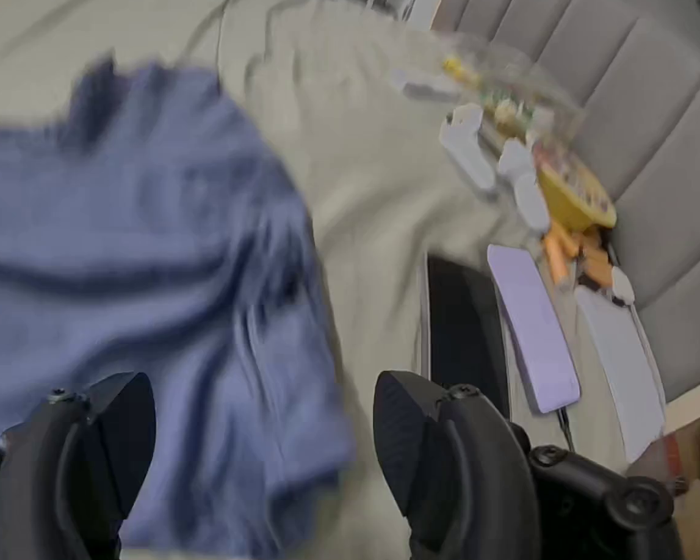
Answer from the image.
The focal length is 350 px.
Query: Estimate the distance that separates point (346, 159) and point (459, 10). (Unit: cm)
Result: 78.2 centimeters.
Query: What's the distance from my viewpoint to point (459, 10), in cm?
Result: 73.2 centimeters.
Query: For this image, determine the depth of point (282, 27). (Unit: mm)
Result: 502 millimeters.
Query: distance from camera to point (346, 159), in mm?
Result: 339 millimeters.
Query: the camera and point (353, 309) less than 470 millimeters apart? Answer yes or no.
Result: Yes.
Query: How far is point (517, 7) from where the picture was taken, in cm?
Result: 56.2 centimeters.
